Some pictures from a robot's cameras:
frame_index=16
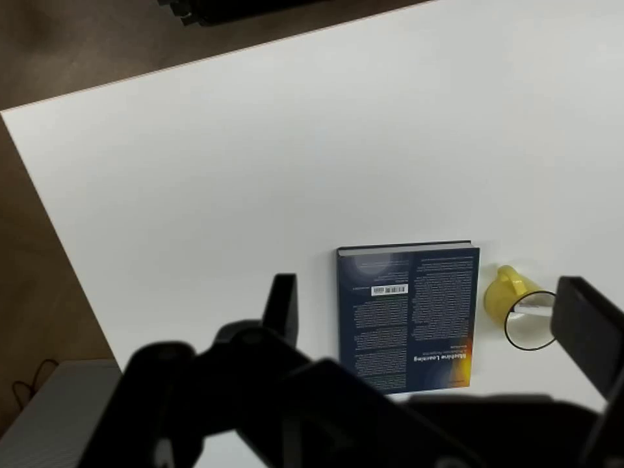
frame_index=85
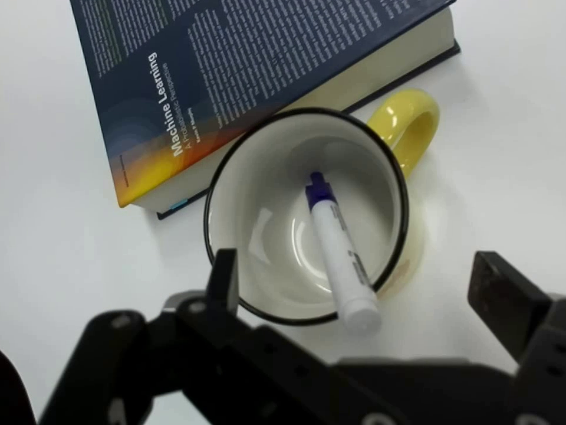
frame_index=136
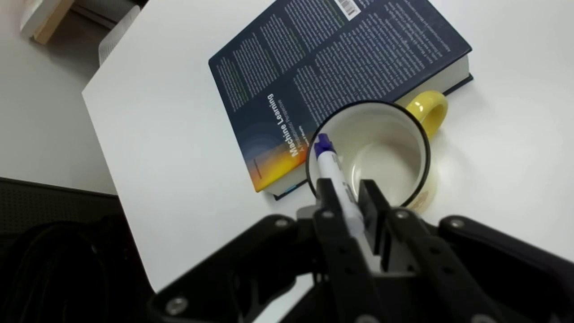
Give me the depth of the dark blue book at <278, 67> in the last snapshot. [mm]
373
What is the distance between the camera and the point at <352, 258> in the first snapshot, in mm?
671
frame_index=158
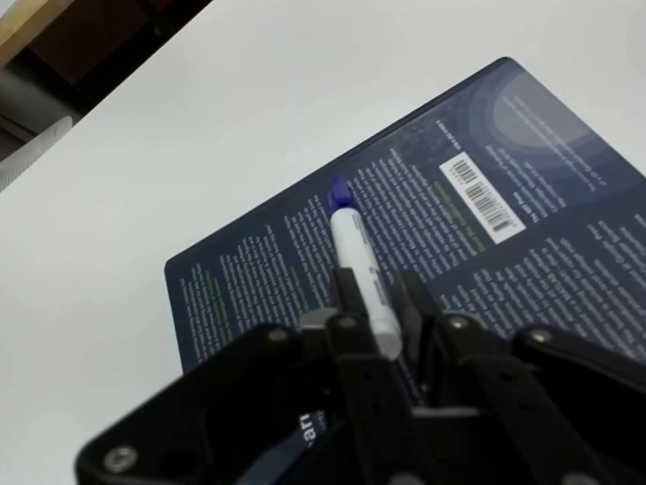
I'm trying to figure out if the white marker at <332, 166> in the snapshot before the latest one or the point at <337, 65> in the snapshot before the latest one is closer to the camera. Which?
white marker at <332, 166> in the snapshot before the latest one
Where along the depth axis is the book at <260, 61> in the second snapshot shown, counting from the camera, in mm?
262
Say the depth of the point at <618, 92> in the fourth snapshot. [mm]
290
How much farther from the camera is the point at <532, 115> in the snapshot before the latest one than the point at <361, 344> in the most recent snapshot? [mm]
158
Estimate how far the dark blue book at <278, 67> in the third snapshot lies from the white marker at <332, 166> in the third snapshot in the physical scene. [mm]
213
